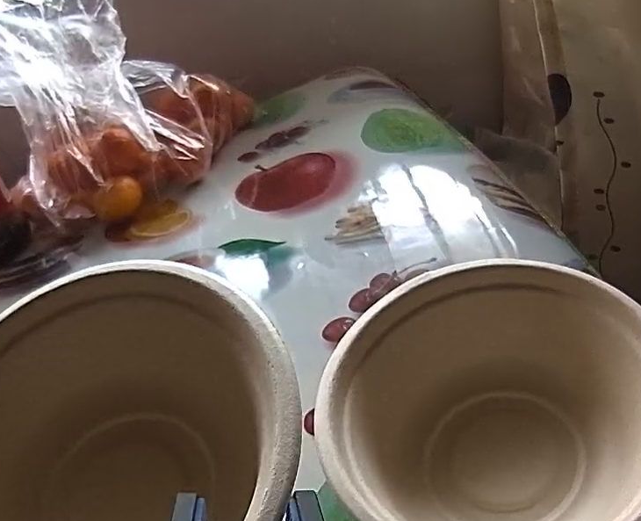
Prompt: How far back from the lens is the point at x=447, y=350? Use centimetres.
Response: Approx. 21.6 cm

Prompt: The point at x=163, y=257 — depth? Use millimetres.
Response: Approx. 371 mm

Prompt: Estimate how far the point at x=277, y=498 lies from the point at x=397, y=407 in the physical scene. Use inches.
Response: Approx. 4.1 in

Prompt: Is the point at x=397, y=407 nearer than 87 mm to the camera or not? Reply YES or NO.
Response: NO

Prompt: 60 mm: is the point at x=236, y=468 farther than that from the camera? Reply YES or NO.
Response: YES

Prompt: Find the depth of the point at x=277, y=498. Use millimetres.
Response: Approx. 109 mm

